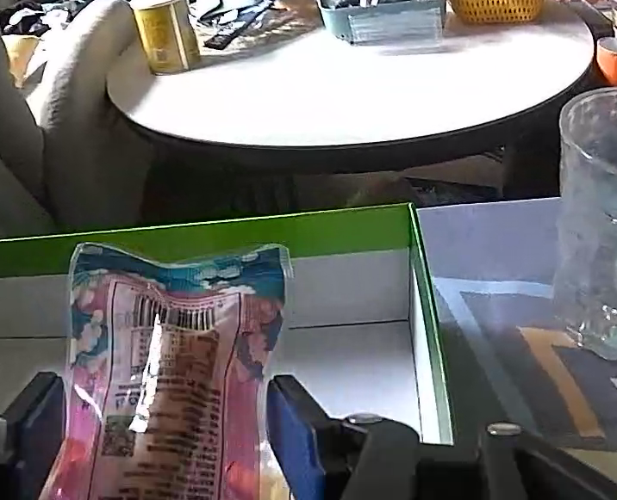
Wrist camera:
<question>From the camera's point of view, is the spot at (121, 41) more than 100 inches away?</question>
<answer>No</answer>
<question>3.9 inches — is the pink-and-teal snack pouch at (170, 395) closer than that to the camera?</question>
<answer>No</answer>
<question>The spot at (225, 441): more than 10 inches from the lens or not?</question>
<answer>No</answer>
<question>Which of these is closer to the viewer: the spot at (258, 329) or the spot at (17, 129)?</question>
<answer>The spot at (258, 329)</answer>
